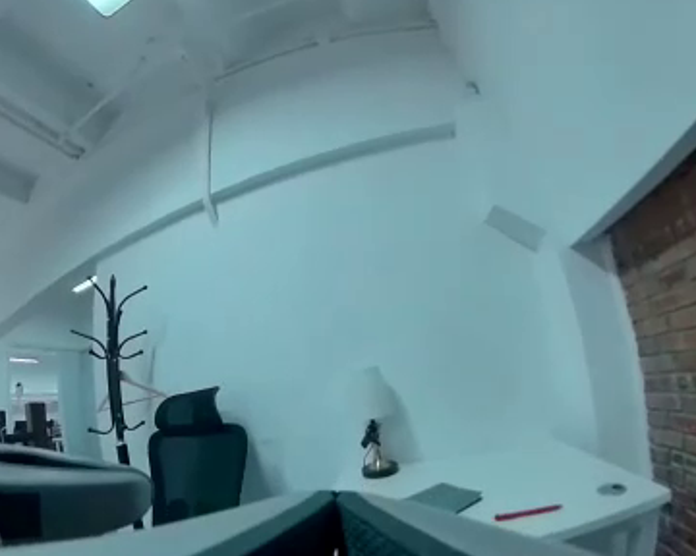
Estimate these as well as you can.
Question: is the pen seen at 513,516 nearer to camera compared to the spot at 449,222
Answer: Yes.

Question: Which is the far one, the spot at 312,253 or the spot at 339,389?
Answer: spot at 312,253

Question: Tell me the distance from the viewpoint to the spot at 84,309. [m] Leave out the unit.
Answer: 1.83

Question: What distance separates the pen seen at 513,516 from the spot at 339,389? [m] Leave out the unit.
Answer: 0.79

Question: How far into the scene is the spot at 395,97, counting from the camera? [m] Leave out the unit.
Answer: 1.51

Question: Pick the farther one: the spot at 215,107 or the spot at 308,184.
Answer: spot at 215,107

